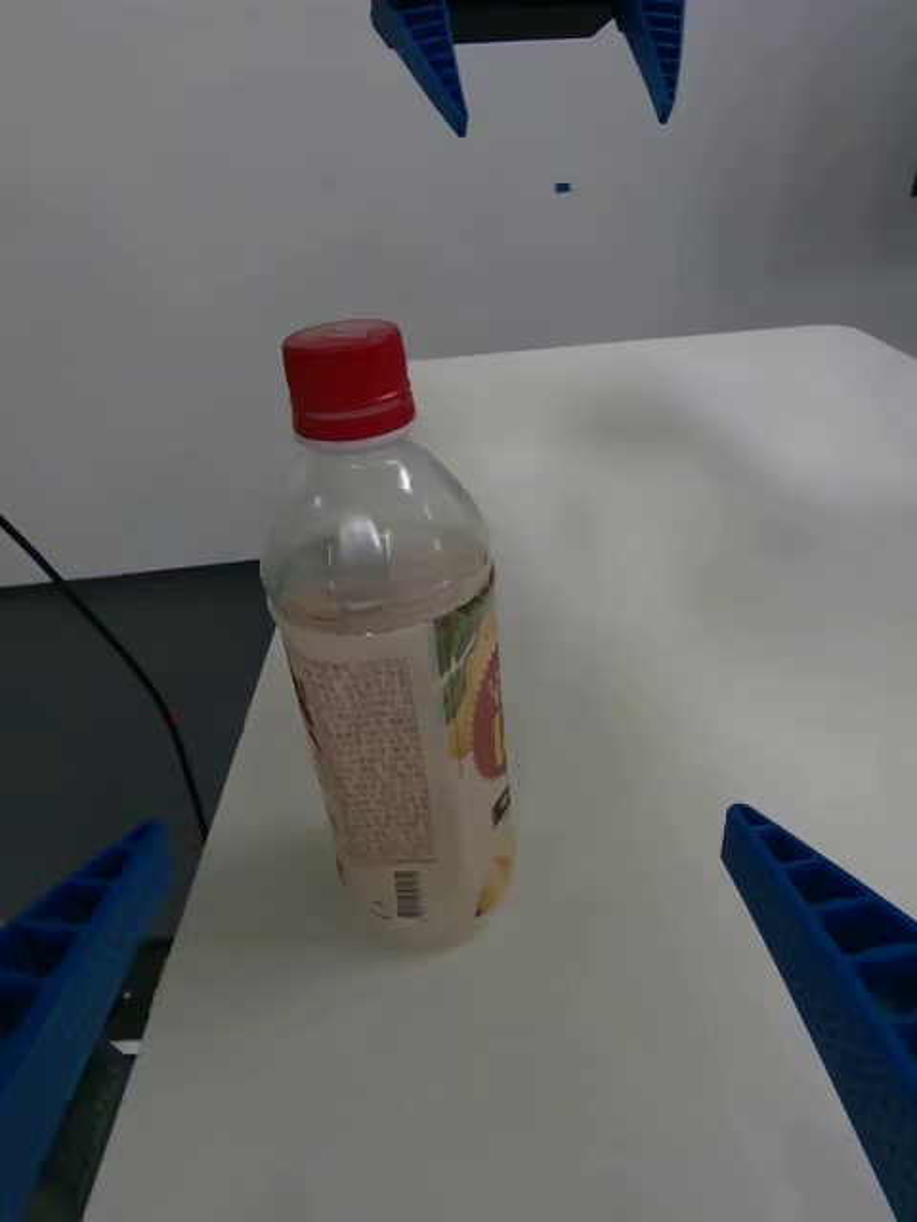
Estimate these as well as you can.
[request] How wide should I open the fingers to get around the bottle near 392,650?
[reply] 0.062 metres
